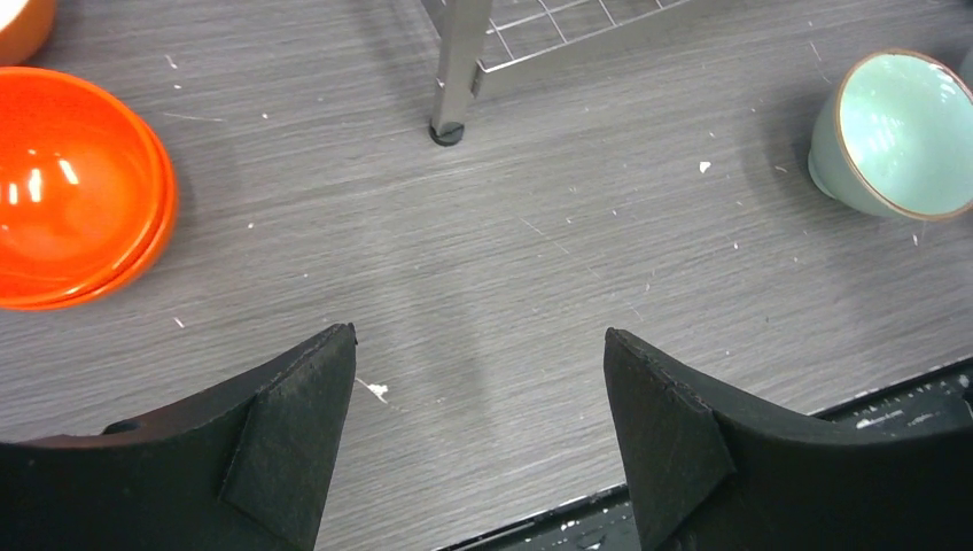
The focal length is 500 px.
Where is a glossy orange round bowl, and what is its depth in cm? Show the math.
Pixel: (83, 175)
Edge pixels: (83, 80), (83, 294)
Size in pixels = 294 - 80 = 214 px
Real size: about 10.1 cm
Depth = focal length * real size / size in pixels = 500 * 10.1 / 214 = 23.6 cm
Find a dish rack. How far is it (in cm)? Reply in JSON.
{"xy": [512, 40], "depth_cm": 35.3}
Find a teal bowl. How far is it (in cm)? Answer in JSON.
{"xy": [889, 160], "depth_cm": 35.9}
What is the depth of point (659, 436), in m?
0.10
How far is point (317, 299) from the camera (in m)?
0.30
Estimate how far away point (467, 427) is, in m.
0.30
